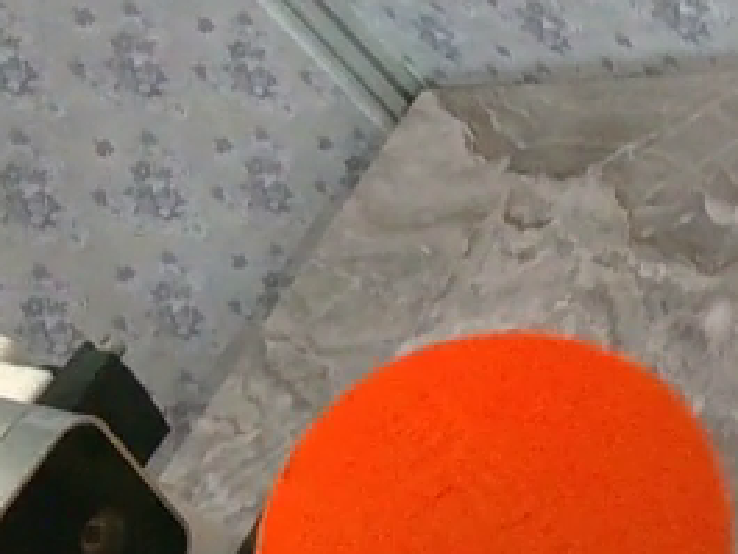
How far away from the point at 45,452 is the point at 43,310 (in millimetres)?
612

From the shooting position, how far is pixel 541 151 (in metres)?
0.680

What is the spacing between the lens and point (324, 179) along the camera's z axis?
874 mm

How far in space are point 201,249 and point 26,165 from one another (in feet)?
0.439

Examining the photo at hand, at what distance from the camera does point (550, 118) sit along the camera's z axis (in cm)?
70.0

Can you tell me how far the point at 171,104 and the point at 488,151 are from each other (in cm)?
23.4

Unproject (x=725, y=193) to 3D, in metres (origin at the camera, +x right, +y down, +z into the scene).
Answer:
(0.185, -0.044, 0.545)

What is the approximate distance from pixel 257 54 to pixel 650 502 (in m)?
0.757

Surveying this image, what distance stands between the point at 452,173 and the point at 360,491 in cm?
63.1

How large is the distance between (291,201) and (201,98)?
104mm

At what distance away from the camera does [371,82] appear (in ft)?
2.860

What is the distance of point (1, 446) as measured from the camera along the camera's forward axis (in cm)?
17.6

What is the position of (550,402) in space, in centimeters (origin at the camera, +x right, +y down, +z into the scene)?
(2.0, 1.4, 11.9)

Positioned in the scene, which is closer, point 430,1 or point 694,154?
point 694,154

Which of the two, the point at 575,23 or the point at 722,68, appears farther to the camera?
the point at 575,23

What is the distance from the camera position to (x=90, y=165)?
0.772 meters

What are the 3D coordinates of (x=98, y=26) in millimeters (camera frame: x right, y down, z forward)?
(-178, -169, 768)

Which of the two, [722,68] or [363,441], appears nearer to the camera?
[363,441]

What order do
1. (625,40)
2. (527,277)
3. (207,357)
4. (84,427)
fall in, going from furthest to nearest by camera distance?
(207,357)
(625,40)
(527,277)
(84,427)

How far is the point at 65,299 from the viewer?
770mm

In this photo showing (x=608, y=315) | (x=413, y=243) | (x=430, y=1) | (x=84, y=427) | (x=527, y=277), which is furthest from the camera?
(x=430, y=1)

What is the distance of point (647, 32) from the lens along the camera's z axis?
2.118ft

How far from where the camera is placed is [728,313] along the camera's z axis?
49.4cm
